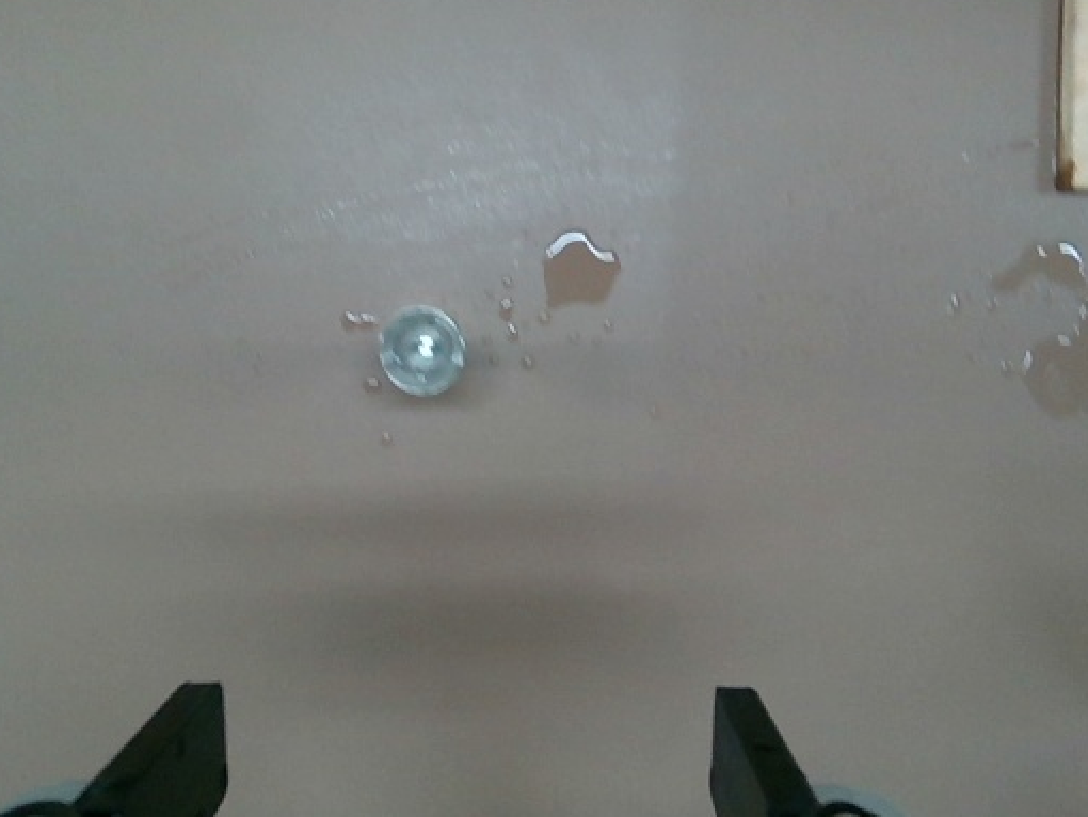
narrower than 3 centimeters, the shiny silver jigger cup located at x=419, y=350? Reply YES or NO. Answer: NO
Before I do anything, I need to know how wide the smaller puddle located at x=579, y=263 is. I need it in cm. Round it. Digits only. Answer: 5
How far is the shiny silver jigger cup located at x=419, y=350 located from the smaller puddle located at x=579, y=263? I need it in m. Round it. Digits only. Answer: 0.13
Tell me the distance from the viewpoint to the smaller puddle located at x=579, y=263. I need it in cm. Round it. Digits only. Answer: 58
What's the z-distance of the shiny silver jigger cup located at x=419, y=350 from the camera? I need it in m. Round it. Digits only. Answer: 0.57
